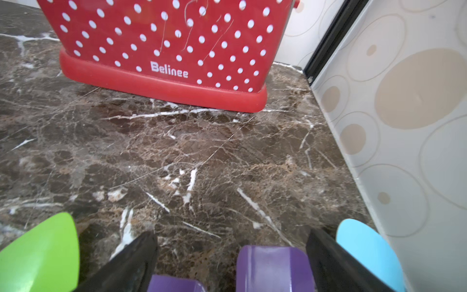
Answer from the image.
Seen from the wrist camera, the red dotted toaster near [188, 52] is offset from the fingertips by 5.1 centimeters to the left.
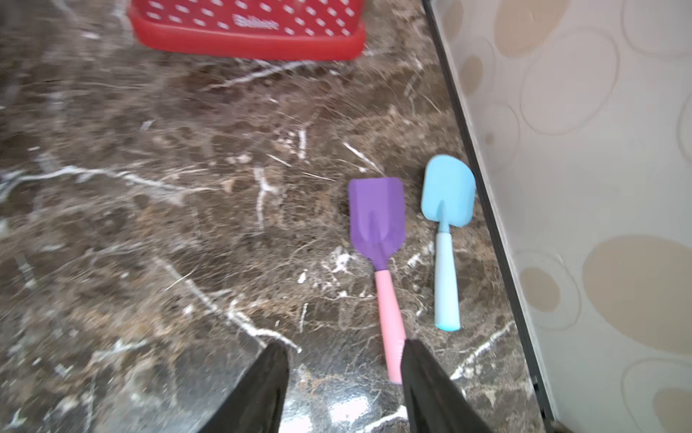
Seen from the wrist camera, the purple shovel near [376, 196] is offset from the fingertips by 3.4 centimeters to the right.
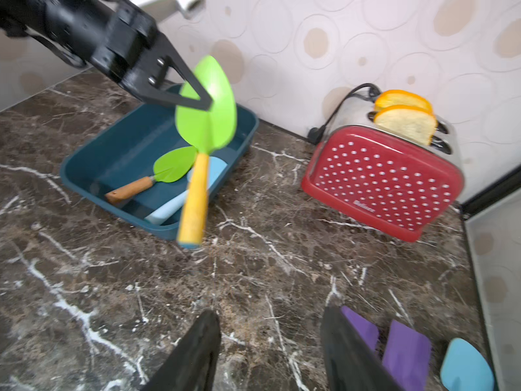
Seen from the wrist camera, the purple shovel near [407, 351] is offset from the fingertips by 21.7 centimeters to the right.
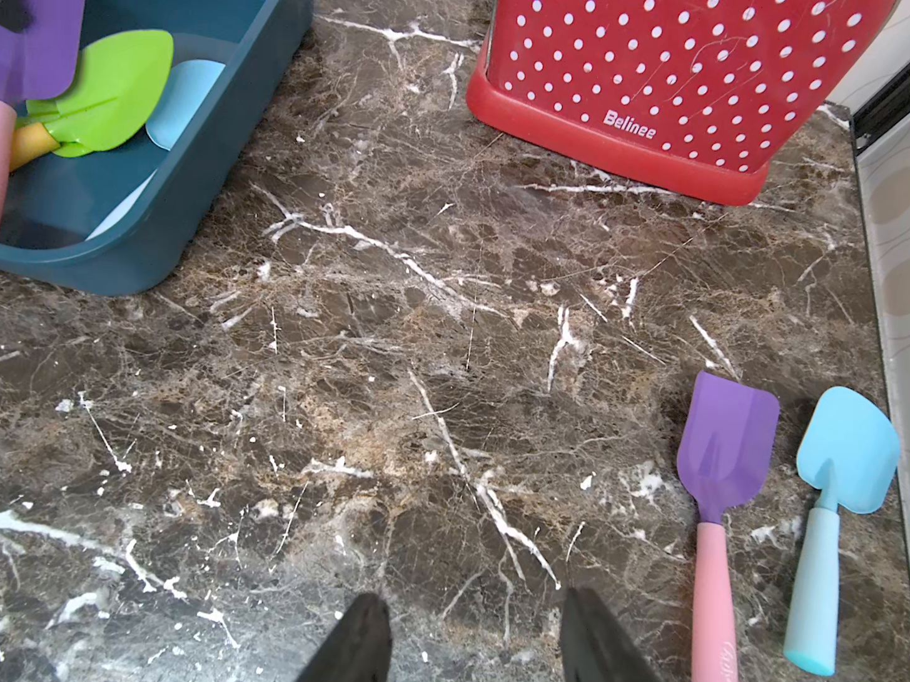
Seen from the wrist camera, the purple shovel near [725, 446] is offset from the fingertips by 17.9 centimeters to the right.
